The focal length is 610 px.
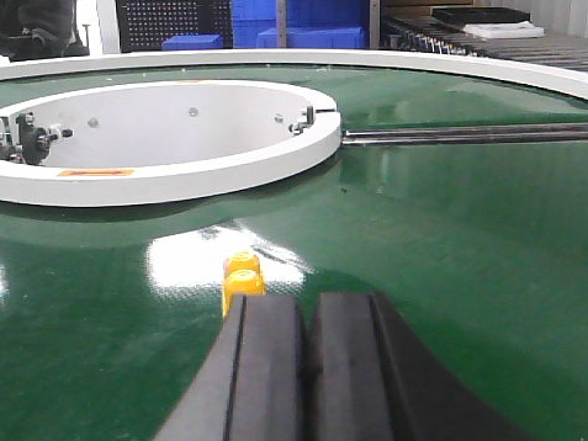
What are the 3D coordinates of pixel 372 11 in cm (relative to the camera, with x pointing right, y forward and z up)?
(32.4, 245.0, 86.0)

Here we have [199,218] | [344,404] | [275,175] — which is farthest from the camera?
[275,175]

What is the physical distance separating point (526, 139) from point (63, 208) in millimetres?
660

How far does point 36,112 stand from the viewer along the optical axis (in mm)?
1068

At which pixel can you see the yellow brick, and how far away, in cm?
(240,279), 41.5 cm

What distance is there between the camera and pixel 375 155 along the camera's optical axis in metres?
0.863

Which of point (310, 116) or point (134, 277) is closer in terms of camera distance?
point (134, 277)

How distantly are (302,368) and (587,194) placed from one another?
2.245 ft

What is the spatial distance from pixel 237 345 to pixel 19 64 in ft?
5.539

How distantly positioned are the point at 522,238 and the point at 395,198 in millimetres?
157

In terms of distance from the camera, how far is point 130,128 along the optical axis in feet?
4.022

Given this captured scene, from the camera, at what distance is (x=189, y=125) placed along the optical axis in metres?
1.261

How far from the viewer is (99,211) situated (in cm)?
69.3

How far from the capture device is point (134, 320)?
479 mm

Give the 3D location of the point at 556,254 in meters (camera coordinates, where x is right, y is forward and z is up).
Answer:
(0.238, 0.554, -0.030)

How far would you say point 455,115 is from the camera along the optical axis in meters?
1.082

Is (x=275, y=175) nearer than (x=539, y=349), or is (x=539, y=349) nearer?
(x=539, y=349)

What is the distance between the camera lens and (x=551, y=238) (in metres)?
0.587
